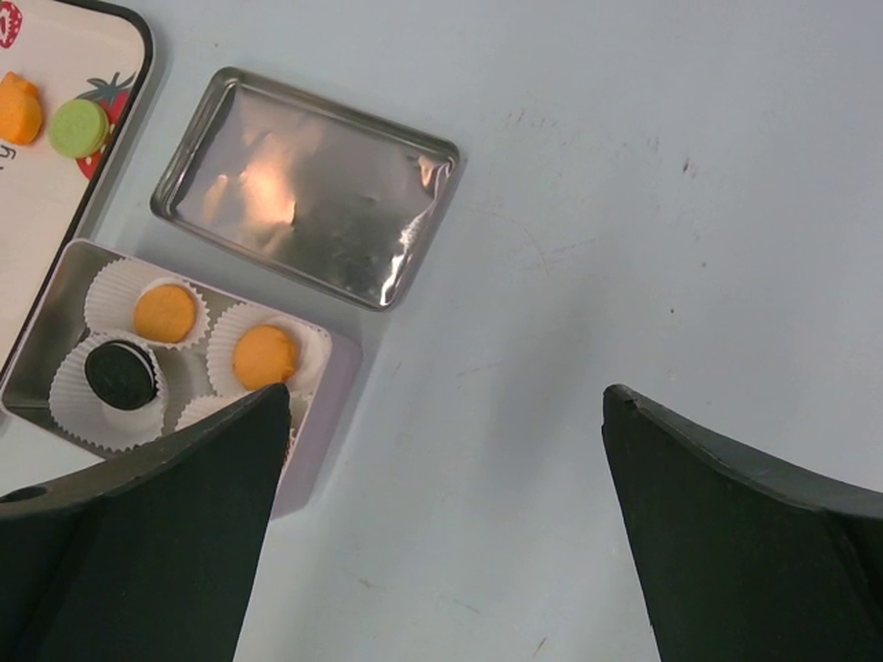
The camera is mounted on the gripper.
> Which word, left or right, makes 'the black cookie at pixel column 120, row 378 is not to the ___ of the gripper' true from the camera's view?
right
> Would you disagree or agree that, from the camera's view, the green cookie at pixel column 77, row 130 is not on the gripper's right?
agree
